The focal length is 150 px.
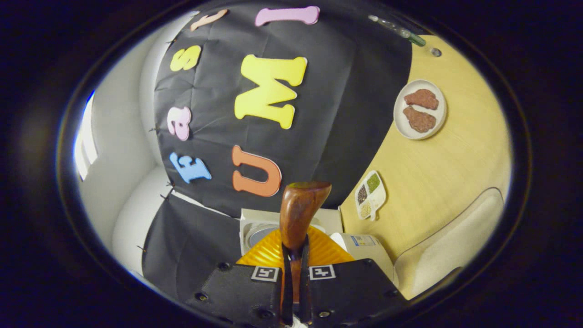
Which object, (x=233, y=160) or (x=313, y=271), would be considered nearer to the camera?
(x=313, y=271)

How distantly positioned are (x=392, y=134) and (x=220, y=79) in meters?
0.763

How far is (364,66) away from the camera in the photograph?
1.161ft

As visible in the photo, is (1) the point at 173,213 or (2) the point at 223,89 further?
(1) the point at 173,213

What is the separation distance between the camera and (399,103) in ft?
1.089

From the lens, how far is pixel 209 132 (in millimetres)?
663

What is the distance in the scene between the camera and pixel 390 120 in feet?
1.520

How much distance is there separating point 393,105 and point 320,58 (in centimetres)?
34.6

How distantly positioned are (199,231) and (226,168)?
79.9cm

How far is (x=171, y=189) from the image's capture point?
0.876 metres

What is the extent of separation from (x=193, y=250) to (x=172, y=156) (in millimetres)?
858

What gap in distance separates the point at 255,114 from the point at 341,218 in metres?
0.676

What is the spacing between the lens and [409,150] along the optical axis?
0.309 m

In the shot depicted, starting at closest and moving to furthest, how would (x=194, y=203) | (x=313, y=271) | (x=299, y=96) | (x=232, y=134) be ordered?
(x=313, y=271) → (x=299, y=96) → (x=232, y=134) → (x=194, y=203)

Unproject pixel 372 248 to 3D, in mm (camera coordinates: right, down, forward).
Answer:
(188, 217, 253)

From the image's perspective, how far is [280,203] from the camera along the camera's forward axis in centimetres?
77.2

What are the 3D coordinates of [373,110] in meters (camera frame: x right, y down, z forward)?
(0.311, -0.248, 0.458)

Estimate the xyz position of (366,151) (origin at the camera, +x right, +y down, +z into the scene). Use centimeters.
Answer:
(31.7, -7.7, 56.7)

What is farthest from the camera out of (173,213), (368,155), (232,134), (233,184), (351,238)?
(173,213)

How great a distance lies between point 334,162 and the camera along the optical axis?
621mm

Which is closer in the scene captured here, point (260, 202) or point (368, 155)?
point (368, 155)

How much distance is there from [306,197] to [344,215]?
631 mm

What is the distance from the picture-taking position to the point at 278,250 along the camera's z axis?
0.290 ft
